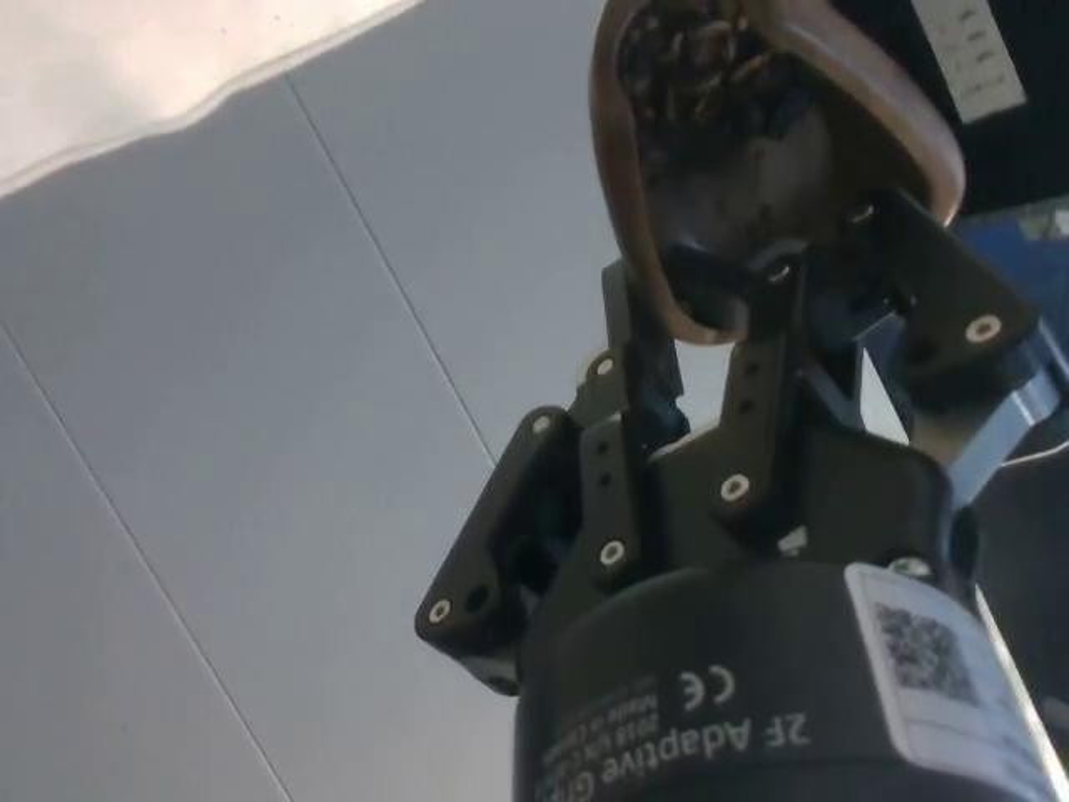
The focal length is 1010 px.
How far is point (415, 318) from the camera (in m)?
1.154
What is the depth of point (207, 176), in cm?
108.9
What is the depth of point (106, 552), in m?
1.124
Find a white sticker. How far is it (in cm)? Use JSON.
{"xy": [962, 32], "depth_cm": 194.0}
